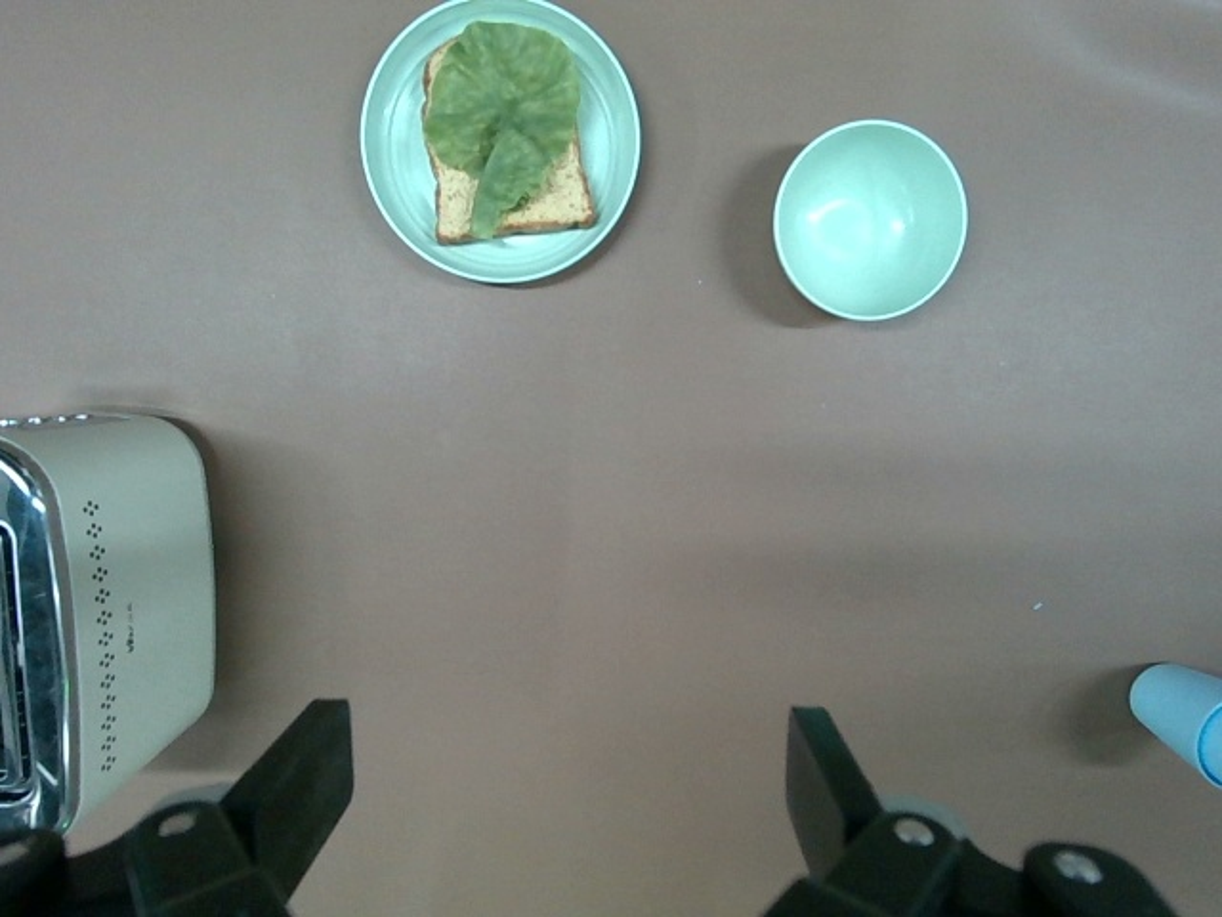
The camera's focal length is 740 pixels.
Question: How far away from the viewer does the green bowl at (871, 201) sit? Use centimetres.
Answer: The camera is separated from the green bowl at (871, 201) by 54.8 centimetres.

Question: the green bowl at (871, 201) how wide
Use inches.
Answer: The real width of the green bowl at (871, 201) is roughly 5.2 inches.

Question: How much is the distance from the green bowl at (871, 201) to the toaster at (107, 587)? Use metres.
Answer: The distance of the green bowl at (871, 201) from the toaster at (107, 587) is about 0.575 metres.

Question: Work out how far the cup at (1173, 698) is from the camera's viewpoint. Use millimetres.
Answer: The cup at (1173, 698) sits 565 millimetres from the camera.

